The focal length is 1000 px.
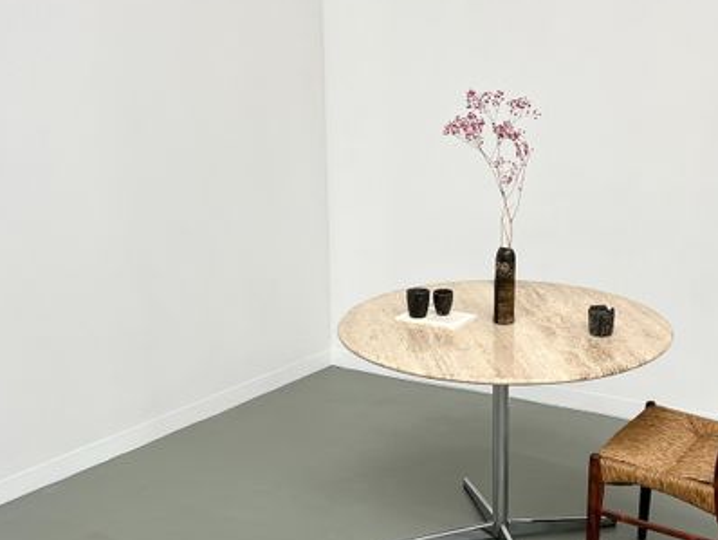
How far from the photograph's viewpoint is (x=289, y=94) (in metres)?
4.84

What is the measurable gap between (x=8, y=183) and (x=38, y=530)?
120cm

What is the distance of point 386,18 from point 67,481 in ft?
8.20

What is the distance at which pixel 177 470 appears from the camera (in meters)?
3.93

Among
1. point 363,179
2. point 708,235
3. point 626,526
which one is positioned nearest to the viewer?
point 626,526

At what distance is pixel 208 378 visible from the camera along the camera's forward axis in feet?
14.9

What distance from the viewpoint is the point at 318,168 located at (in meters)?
5.05

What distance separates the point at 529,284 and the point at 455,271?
3.67ft

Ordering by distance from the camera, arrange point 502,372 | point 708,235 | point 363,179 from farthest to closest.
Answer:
point 363,179 > point 708,235 > point 502,372

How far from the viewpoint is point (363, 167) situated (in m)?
4.96

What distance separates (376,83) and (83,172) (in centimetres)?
155

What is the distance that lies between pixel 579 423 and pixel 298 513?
4.61 ft

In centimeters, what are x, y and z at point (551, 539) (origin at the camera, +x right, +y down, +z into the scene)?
(64, 90, 325)

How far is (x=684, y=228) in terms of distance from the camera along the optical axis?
407 centimetres

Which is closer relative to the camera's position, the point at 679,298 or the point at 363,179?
the point at 679,298

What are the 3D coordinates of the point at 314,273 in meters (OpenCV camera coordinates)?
(-0.22, 0.02, 5.10)

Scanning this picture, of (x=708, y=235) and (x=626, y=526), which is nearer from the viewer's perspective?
(x=626, y=526)

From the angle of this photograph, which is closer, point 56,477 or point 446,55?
point 56,477

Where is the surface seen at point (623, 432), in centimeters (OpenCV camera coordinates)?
(79, 49, 291)

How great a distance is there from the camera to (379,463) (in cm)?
391

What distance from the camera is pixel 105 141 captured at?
13.1 feet

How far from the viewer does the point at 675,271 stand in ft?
13.5

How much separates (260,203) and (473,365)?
7.36 feet
